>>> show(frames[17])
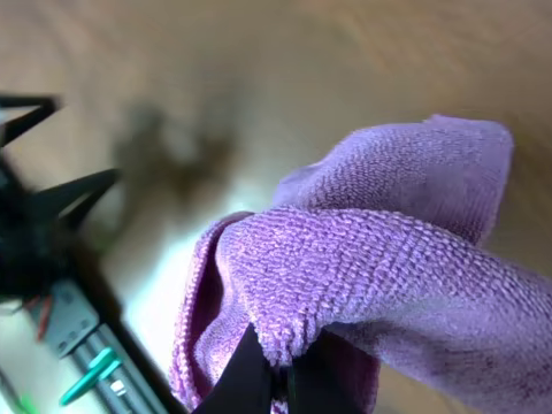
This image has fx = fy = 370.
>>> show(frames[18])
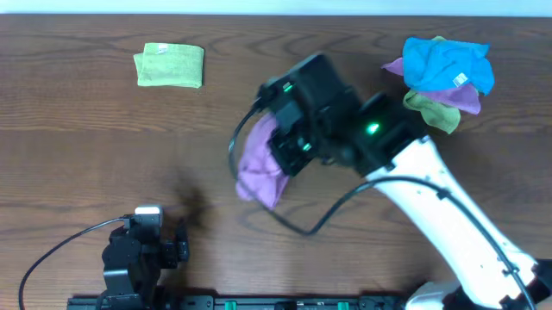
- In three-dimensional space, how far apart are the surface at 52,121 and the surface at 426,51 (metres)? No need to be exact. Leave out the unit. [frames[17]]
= 0.43
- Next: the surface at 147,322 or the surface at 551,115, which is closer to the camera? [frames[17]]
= surface at 551,115
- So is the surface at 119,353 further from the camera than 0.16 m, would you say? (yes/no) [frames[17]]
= Yes
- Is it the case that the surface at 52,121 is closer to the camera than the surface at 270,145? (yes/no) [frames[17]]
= No
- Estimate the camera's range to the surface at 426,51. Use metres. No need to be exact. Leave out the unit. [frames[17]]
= 0.36
